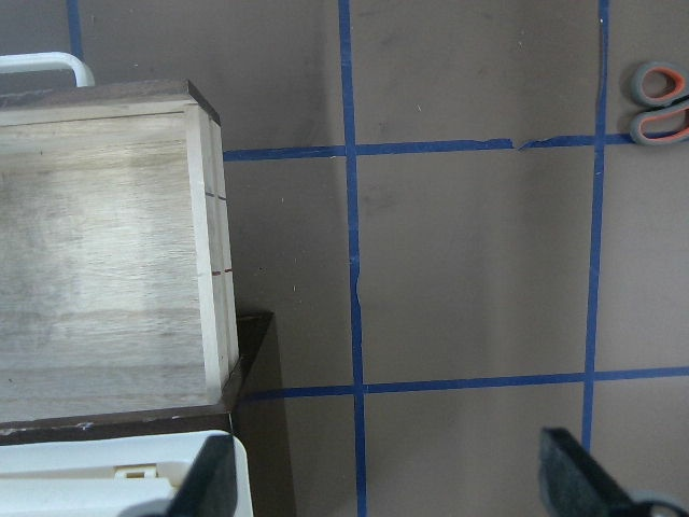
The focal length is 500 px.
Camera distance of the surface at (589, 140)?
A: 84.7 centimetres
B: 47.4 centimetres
B
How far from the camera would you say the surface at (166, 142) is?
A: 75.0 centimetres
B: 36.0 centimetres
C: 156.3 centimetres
B
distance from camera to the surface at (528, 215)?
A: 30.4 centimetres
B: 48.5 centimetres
B
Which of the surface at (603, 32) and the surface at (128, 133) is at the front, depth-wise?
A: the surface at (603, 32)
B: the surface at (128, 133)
B
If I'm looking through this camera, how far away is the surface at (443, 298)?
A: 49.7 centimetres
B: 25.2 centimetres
A
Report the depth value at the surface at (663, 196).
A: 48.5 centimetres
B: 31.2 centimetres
A
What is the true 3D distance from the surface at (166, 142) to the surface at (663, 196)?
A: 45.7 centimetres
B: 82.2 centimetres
A
